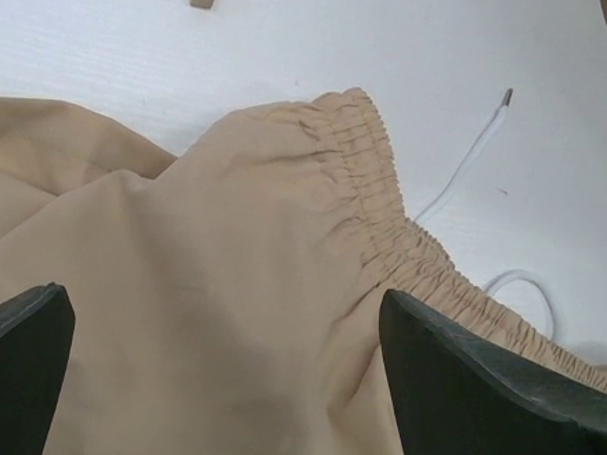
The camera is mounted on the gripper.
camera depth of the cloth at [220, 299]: 23.8 cm.
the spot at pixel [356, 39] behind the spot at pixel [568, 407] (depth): 30.2 cm.
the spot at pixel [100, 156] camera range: 28.4 cm.
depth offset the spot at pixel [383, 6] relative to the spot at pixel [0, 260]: 15.4 cm.
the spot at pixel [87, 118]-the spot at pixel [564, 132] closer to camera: The spot at pixel [87, 118].
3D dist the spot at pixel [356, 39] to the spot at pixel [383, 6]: 3.4 cm.
